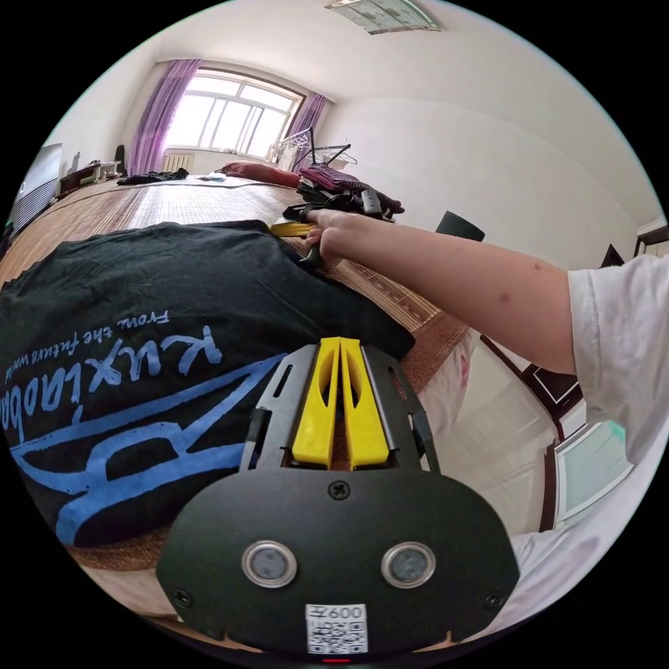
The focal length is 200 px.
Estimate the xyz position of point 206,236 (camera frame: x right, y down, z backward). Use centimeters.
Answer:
(-28.1, -21.9, -33.0)

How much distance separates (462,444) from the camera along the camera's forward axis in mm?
1328

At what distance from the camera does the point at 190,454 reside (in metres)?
0.100

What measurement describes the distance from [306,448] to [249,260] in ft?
1.109

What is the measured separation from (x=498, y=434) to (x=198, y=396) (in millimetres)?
2411

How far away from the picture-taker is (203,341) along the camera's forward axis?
0.560 feet

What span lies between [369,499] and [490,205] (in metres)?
3.265

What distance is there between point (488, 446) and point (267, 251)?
2197 mm

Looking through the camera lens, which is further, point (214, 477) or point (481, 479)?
point (481, 479)

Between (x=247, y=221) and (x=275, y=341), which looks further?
(x=247, y=221)

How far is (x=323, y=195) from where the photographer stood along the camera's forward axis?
79.5 cm

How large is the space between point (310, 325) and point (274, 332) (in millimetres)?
49

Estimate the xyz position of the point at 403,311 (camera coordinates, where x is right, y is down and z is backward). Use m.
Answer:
(0.132, -0.059, -0.392)

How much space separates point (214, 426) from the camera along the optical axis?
0.398 ft

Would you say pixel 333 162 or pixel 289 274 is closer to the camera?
pixel 289 274

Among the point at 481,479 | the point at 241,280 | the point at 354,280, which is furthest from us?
the point at 481,479

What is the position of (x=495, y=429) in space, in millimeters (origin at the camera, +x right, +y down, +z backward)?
(1623, 923, -1523)

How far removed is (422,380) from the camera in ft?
0.867

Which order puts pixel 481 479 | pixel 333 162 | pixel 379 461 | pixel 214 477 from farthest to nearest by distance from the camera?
pixel 333 162 → pixel 481 479 → pixel 214 477 → pixel 379 461

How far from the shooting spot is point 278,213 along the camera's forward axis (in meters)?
0.653

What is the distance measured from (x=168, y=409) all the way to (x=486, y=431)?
2258 mm

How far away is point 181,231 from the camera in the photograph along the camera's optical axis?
31.6cm

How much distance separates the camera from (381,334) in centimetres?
27.6
